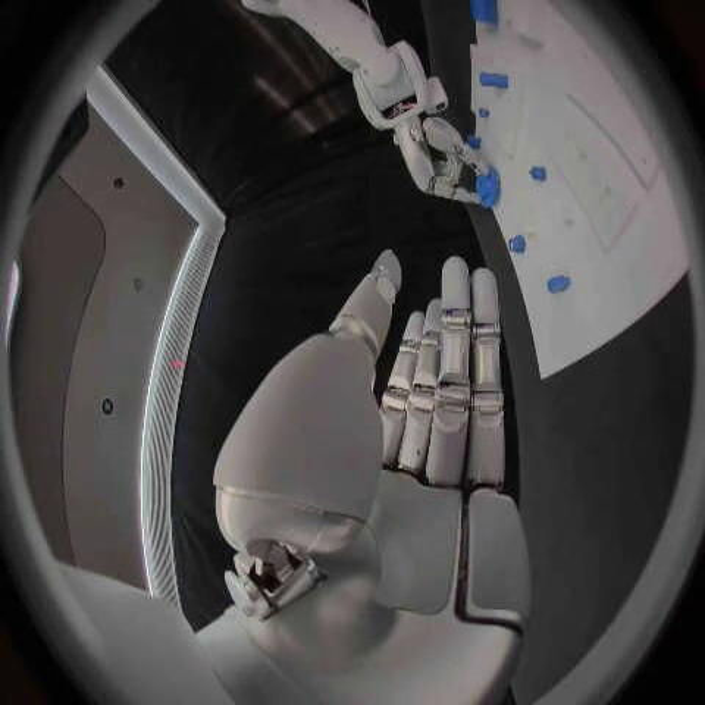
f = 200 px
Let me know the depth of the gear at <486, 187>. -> 0.239 m.
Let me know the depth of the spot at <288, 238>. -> 1.018 m.
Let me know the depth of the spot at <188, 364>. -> 1.095 m.
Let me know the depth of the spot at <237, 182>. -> 1.304 m.
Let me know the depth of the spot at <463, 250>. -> 0.647 m.
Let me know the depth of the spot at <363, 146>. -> 1.011 m.
